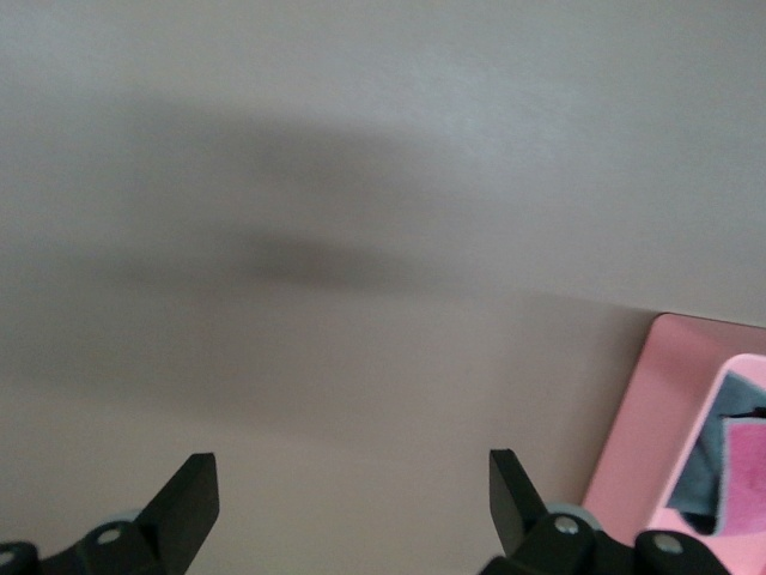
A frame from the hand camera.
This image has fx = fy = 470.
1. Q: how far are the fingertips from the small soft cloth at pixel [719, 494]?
I'd put it at 426 mm.
